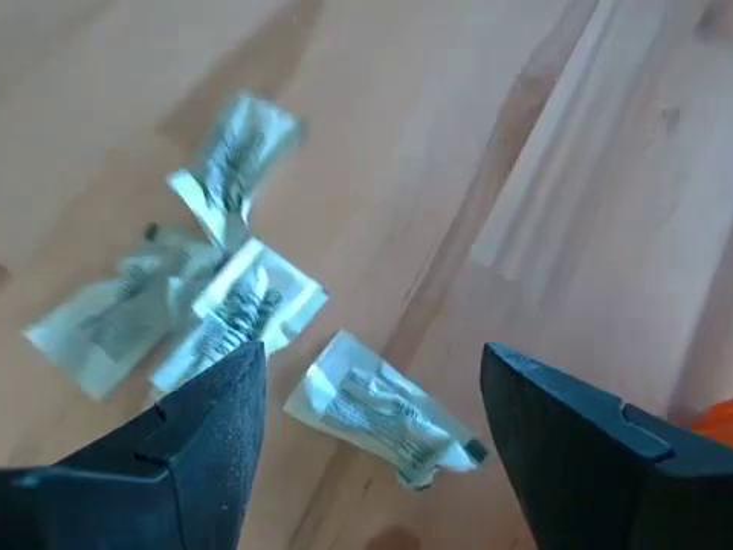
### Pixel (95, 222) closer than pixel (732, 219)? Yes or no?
yes

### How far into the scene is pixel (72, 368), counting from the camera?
14.9 cm

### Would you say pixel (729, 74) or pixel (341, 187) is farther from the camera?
pixel (729, 74)

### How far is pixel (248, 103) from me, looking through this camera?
18.9 cm

